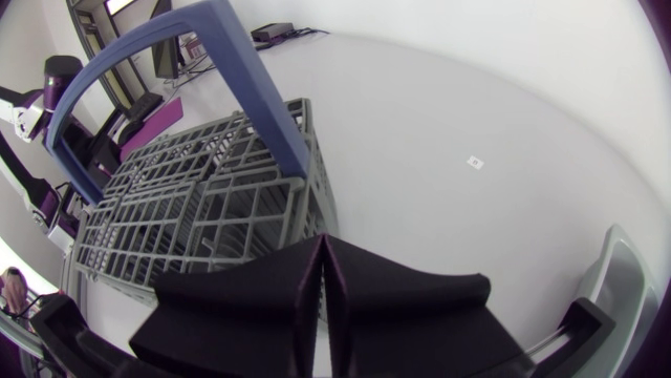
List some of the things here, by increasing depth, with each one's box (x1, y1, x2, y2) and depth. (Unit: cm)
purple mat: [121, 98, 183, 162]; 60.1 cm
black computer monitor: [151, 0, 183, 79]; 68.2 cm
black keyboard: [129, 91, 164, 122]; 75.0 cm
small black box: [251, 23, 294, 42]; 81.1 cm

